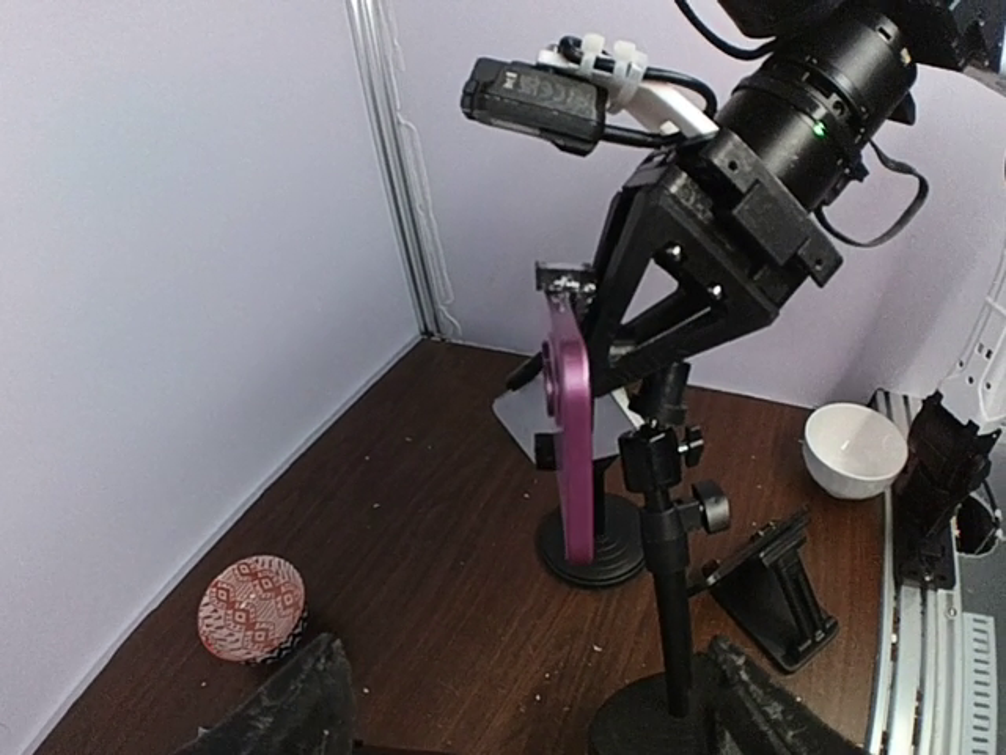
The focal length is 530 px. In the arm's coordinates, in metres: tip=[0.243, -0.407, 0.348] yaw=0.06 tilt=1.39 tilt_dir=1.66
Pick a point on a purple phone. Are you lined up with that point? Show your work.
Purple phone: at (563, 353)
Where the gripper would land if it went straight down: below the image
Gap right in the image ≈ 0.014 m
Gap up in the image ≈ 0.069 m
Image right, in the arm's axes = (cos(yaw), sin(yaw)) = (cos(0.06), sin(0.06)) = (0.998, 0.060)
Image up, in the arm's axes = (-sin(yaw), cos(yaw)) = (-0.060, 0.998)
Move = gap right * image right + gap up * image up = 0.014 * (0.998, 0.060) + 0.069 * (-0.060, 0.998) = (0.010, 0.070) m
Target = tip + move = (0.243, -0.407) + (0.010, 0.070) = (0.253, -0.337) m
Distance to move = sqrt(0.010^2 + 0.070^2) = 0.071 m
Lined up (within 0.02 m)? 0.071 >= 0.02, so no
